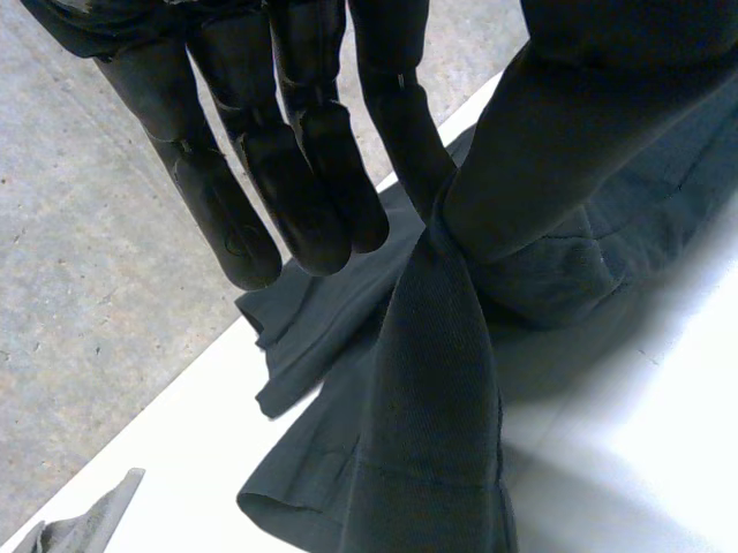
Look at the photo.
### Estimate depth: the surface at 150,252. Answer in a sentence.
The surface at 150,252 sits about 613 mm away.

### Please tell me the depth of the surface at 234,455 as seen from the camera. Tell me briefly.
Depth: 359 mm.

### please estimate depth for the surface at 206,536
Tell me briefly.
Maybe 300 mm.

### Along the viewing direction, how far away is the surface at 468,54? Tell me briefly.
Looks like 877 mm.

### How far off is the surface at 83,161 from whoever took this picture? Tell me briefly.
569 mm or so.

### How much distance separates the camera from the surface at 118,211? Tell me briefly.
Approximately 590 mm.

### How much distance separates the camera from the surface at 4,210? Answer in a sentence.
The camera is 531 mm from the surface at 4,210.

